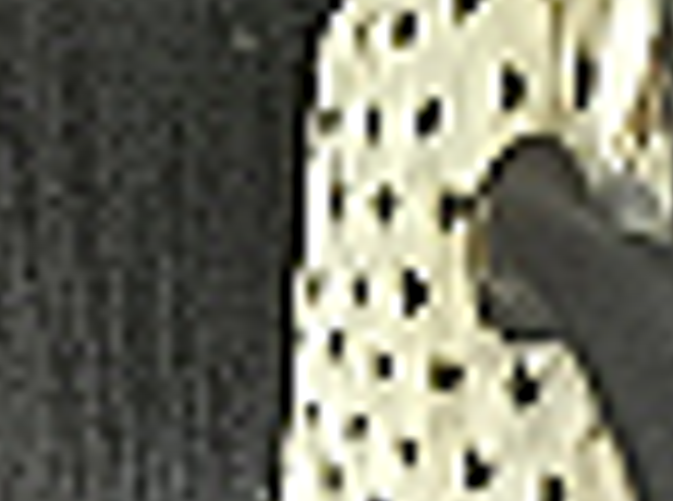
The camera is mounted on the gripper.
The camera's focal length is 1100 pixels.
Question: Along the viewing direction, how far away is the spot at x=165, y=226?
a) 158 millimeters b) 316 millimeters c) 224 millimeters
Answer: b

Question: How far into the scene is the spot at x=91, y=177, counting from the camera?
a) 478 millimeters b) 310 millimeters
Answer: b

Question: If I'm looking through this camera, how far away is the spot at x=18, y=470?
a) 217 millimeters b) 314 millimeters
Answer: b

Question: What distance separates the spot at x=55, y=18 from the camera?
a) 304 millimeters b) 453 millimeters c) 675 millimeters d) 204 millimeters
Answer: a

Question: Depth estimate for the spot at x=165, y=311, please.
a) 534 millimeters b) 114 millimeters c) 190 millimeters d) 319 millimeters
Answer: d

